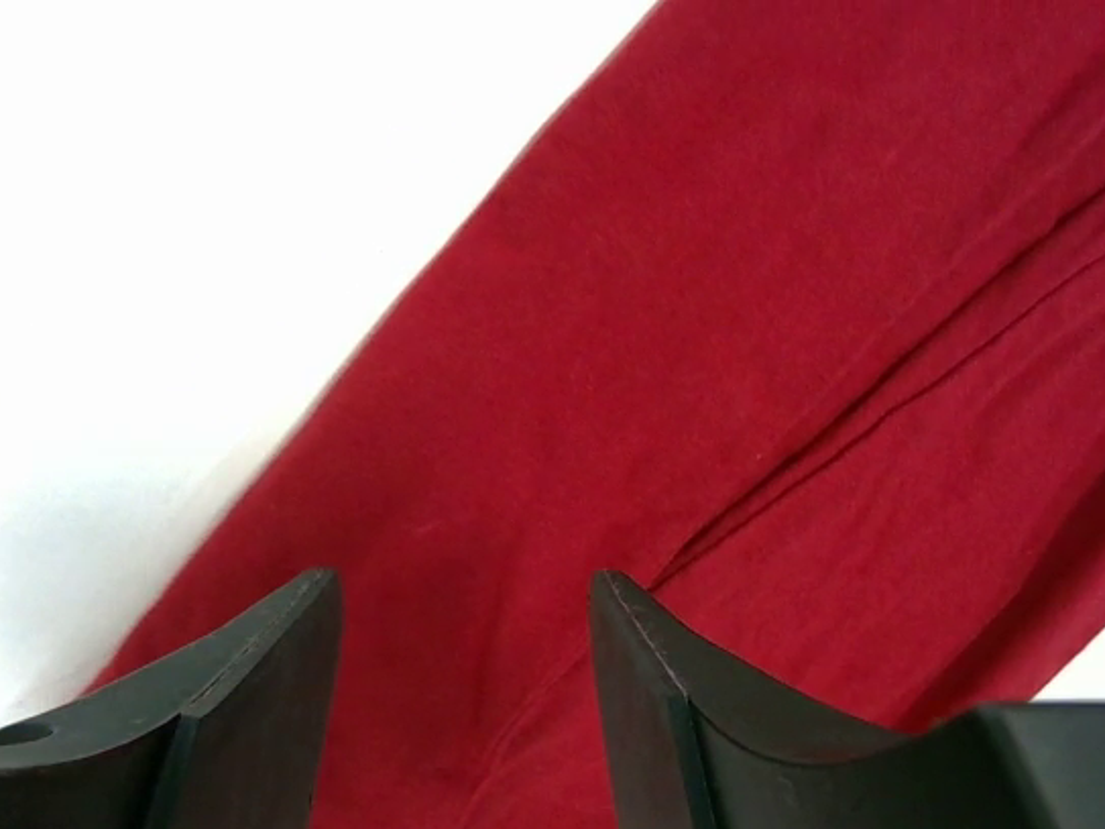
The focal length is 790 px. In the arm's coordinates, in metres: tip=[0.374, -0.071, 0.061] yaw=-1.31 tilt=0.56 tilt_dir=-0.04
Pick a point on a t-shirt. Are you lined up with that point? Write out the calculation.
T-shirt: at (776, 347)
Where the gripper would land: (430, 487)
Offset right in the picture ≈ 0.088 m
Offset up in the picture ≈ 0.031 m
Picture right, in the arm's axes = (cos(yaw), sin(yaw)) = (cos(-1.31), sin(-1.31)) = (0.258, -0.966)
Picture up, in the arm's axes = (-sin(yaw), cos(yaw)) = (0.966, 0.258)
Move = offset right · picture right + offset up · picture up = 0.088 · (0.258, -0.966) + 0.031 · (0.966, 0.258) = (0.053, -0.077) m
Goal = tip + move = (0.374, -0.071) + (0.053, -0.077) = (0.427, -0.148) m
Distance to move = √(0.053² + (-0.077)²) = 0.093 m
Lined up (within 0.02 m)? 0.093 ≥ 0.02, so no
